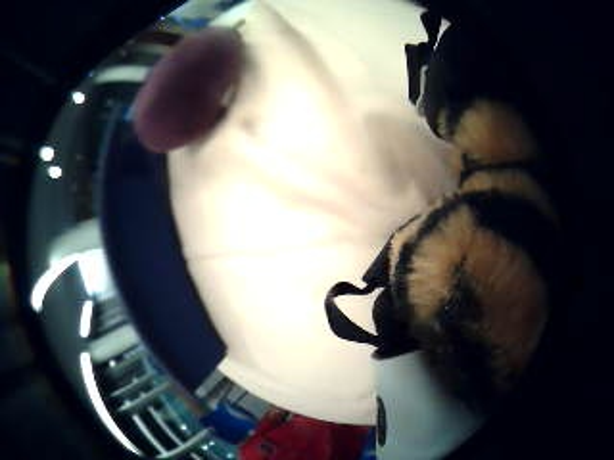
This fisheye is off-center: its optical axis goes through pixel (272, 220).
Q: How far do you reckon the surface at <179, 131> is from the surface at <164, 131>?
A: 1.1 centimeters
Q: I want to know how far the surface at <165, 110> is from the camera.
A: 6.7 centimeters
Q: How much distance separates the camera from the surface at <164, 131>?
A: 7.9 centimeters
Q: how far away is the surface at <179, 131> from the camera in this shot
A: 8.6 centimeters
